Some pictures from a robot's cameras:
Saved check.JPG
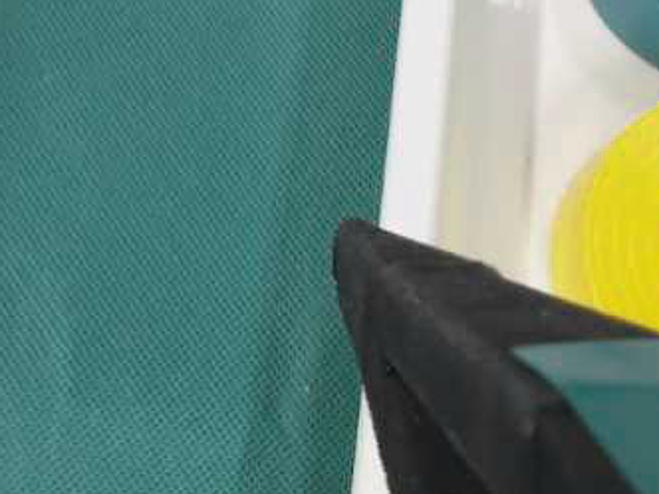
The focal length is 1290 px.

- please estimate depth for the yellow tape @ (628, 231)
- 261 millimetres
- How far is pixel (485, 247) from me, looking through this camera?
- 276 millimetres
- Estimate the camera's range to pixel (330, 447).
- 262 millimetres
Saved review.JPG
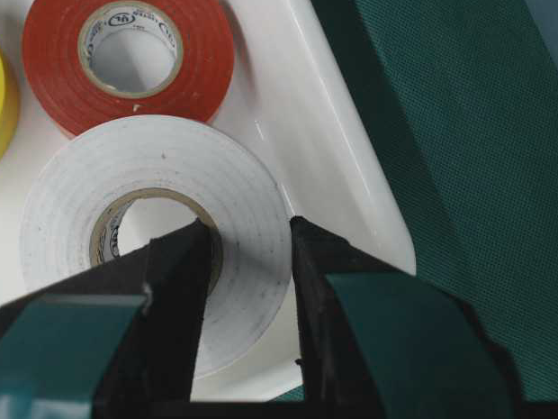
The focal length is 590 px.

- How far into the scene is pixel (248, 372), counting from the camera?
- 207 millimetres
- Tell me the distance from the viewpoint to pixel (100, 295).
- 93 millimetres
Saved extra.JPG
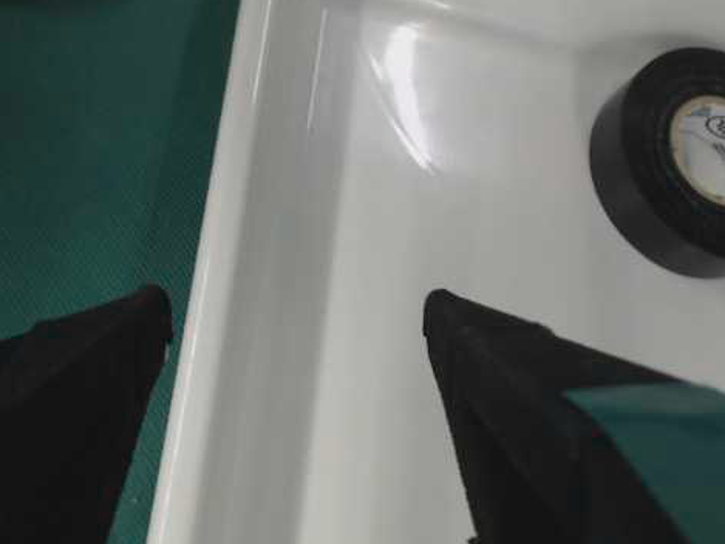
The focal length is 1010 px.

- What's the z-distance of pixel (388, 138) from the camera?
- 301 millimetres
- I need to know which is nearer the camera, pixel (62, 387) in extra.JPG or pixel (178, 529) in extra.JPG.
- Pixel (62, 387) in extra.JPG
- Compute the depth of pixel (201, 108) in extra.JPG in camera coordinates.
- 290 millimetres
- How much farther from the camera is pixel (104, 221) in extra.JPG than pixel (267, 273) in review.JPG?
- 131 millimetres
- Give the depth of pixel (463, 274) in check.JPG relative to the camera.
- 127 millimetres
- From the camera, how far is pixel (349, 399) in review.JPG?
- 77 millimetres
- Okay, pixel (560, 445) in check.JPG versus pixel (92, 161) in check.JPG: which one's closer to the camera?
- Pixel (560, 445) in check.JPG
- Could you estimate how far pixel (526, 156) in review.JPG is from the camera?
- 257 millimetres
